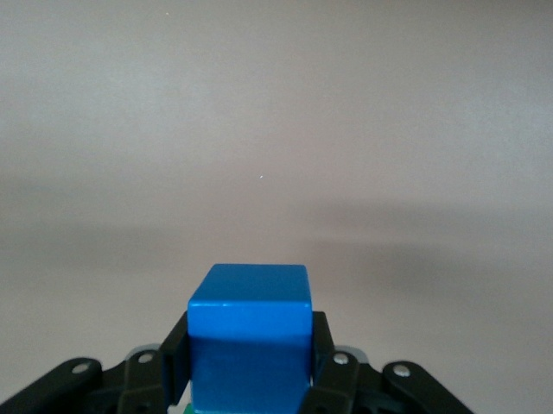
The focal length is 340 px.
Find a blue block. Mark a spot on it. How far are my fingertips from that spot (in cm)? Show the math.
Where the fingertips would meet: pixel (256, 329), depth: about 16.4 cm
Blue block: pixel (251, 316), depth: about 13.1 cm
Ahead = object depth - fingertip depth = 13.1 - 16.4 = -3.3 cm
Right of the fingertips: about 0.0 cm
Down from the fingertips: about -1.7 cm
Distance = sqrt(ahead^2 + right^2 + down^2) = sqrt((-3.3)^2 + 0.0^2 + (-1.7)^2) = 3.7 cm
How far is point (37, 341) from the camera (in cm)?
45.8
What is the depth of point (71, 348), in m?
0.457
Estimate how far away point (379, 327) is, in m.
0.434
